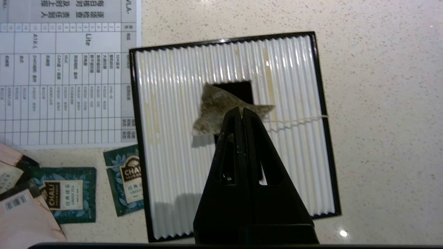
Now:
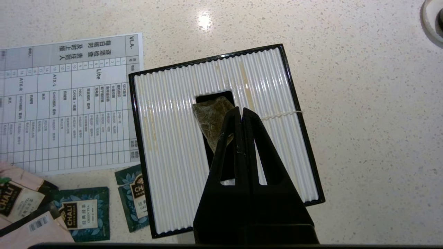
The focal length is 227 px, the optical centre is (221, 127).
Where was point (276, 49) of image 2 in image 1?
[306, 36]
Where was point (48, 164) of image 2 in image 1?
[28, 137]
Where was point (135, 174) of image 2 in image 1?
[126, 156]
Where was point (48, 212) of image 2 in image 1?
[27, 190]
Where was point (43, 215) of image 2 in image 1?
[21, 193]
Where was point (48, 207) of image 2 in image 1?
[28, 185]
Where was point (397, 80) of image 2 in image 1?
[412, 80]
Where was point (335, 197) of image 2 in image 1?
hidden
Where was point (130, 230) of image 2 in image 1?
[118, 214]
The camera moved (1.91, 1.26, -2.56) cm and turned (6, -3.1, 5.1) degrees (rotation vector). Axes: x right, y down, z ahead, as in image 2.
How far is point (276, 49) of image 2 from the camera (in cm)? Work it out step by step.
Match in image 1: (306, 36)
Lens distortion: small
Without the rotation = (306, 36) rotated by (-6, 3.1, -5.1) degrees = (309, 53)
Disparity in x = 309 - 276 = 33 px
Pixels from centre = 309 - 221 = 88 px
Depth = (focal length × move right - pixels from centre × move ahead) / disparity = (227 × 1.91 - 88 × (-2.56)) / 33 = (433.57 - (-225.28)) / 33 = 658.85 / 33 = 20.0 cm
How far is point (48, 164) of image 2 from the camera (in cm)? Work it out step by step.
Match in image 1: (28, 137)
Lens distortion: small
Without the rotation = (28, 137) rotated by (-6, 3.1, -5.1) degrees = (48, 176)
Disparity in y = 176 - 164 = 12 px
Pixels from centre = 176 - 127 = 49 px
Depth = (focal length × move down - pixels from centre × move ahead) / disparity = (227 × 1.26 - 49 × (-2.56)) / 12 = (286.02 - (-125.44)) / 12 = 411.46 / 12 = 34.3 cm
